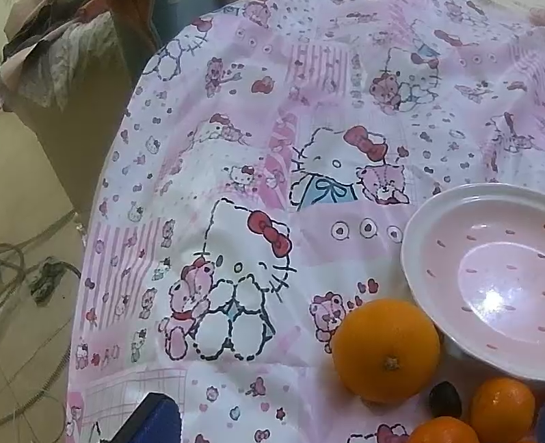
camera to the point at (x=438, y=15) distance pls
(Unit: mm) Somewhere near 656 mm.
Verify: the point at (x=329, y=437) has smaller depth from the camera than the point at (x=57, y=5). Yes.
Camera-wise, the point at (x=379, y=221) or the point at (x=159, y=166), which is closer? The point at (x=379, y=221), it seems.
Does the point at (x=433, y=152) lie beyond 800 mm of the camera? No.
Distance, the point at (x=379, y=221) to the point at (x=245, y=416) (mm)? My estimate is 187 mm.
